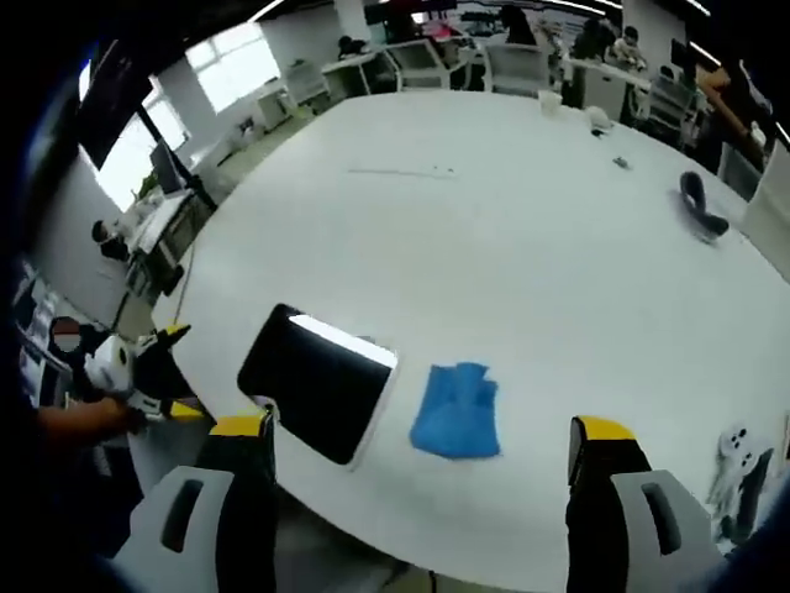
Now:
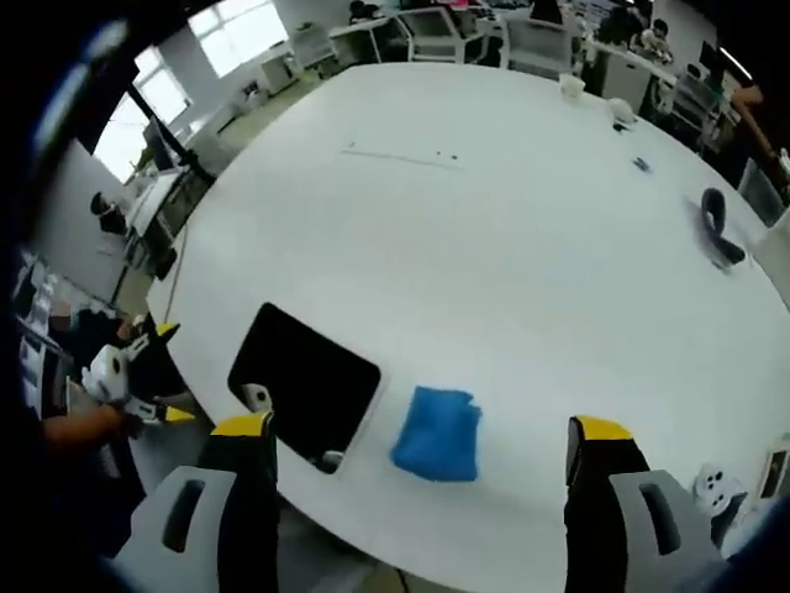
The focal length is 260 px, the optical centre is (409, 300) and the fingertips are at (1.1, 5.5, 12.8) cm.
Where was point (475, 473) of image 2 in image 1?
[496, 448]
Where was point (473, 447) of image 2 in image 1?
[492, 420]
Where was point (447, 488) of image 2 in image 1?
[466, 469]
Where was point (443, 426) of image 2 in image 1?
[460, 401]
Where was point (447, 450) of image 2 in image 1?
[465, 425]
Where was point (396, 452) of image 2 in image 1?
[414, 432]
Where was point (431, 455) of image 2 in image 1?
[449, 431]
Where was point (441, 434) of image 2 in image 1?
[458, 409]
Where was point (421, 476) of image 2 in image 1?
[440, 455]
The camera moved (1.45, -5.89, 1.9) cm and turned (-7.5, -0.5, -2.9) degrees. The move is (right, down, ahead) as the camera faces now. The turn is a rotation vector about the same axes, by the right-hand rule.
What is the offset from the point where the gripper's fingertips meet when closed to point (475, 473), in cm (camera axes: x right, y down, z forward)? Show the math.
Match in image 1: (496, 448)
Lens distortion: too large to triangulate
Depth: about 23.4 cm
Right of the camera: about 7.3 cm
Down from the camera: about 19.1 cm
From the fingertips = (right, down, depth) - fingertips = (7.3, 19.1, 23.4) - (1.1, 5.5, 12.8) = (6.2, 13.6, 10.6) cm
Would the fingertips close on that exact spot? no
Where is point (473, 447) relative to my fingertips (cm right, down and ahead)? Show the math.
Match in image 1: (492, 420)
Lens distortion: too large to triangulate
Depth: about 24.5 cm
Right of the camera: about 6.9 cm
Down from the camera: about 16.0 cm
From the fingertips = (right, down, depth) - fingertips = (6.9, 16.0, 24.5) - (1.1, 5.5, 12.8) = (5.8, 10.5, 11.7) cm
Would the fingertips close on that exact spot? no
